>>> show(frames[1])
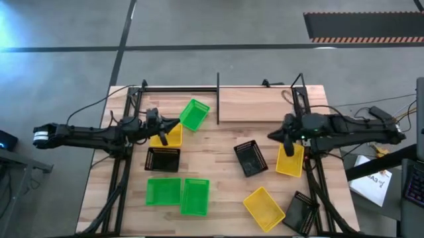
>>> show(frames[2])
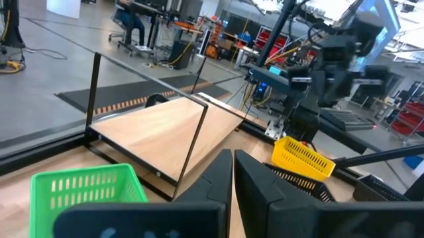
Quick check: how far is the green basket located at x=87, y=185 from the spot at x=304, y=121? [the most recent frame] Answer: The distance is about 583 mm.
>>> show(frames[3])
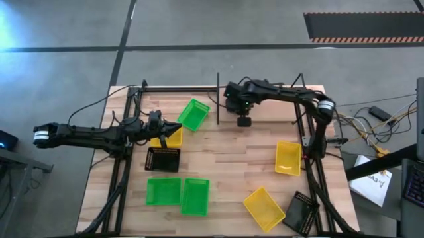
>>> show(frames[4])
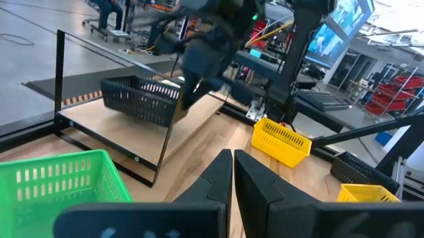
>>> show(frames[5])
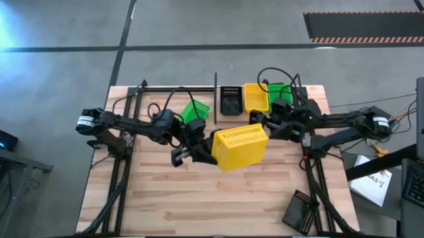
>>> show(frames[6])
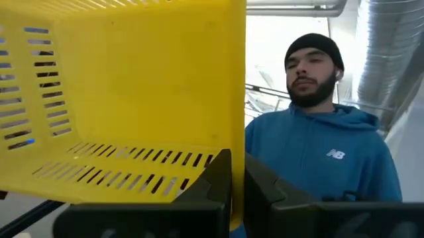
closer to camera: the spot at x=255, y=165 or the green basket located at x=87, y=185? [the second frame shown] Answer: The spot at x=255, y=165 is the nearer one.
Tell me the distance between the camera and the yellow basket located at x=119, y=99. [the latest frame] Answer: Around 216 mm.
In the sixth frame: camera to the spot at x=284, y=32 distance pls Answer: Close to 2695 mm.
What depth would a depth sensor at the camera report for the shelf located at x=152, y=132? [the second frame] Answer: It's 445 mm away.
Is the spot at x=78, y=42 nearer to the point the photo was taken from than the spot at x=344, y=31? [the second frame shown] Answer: no
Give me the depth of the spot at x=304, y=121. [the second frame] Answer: Somewhere near 651 mm.
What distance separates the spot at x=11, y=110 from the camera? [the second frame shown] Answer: Looks like 1792 mm.
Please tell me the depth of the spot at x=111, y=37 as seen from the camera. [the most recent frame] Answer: 201 mm, roughly.
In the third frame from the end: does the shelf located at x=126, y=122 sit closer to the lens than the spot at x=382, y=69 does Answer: yes
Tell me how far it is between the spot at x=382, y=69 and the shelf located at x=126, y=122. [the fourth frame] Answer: They're about 4913 mm apart.
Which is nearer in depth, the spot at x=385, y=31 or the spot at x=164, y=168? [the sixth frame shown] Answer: The closer one is the spot at x=164, y=168.
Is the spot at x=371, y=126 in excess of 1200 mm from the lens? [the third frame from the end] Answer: no
